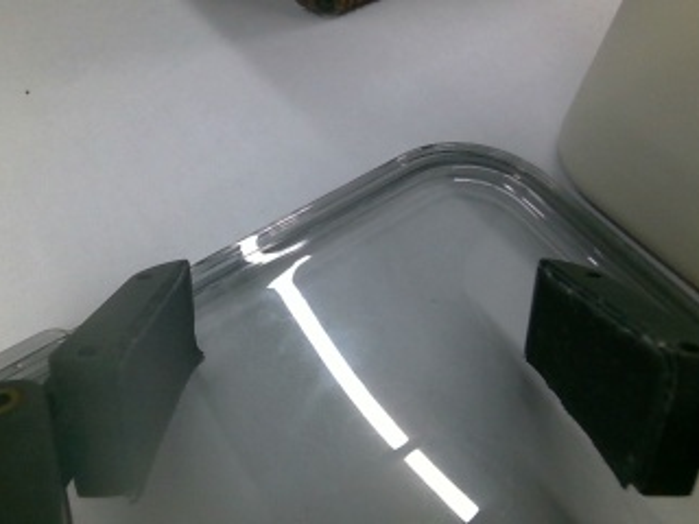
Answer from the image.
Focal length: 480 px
Input: If I drew a straight line from the spot at pixel (241, 330) to the spot at pixel (293, 426), how long would it be? Measure in cm. Digits only.
Output: 2.6
Input: The spot at pixel (477, 254) — depth? Measure in cm. Digits only.
Output: 12.5
Input: Which one is more distant from the lens: the spot at pixel (241, 330) or the spot at pixel (376, 101)?
Output: spot at pixel (376, 101)
Input: Check whether the distance from the camera to the spot at pixel (293, 426) is below 20 cm.
Output: Yes
Input: For this image, determine the depth of the spot at pixel (46, 145). Measure in cm. Digits only.
Output: 13.7
Input: How far is the spot at pixel (25, 247) from where the picture was taken? Measure in cm. Digits only.
Output: 11.9
Input: Does the spot at pixel (62, 177) lie beyond 30 cm of the camera?
Output: No
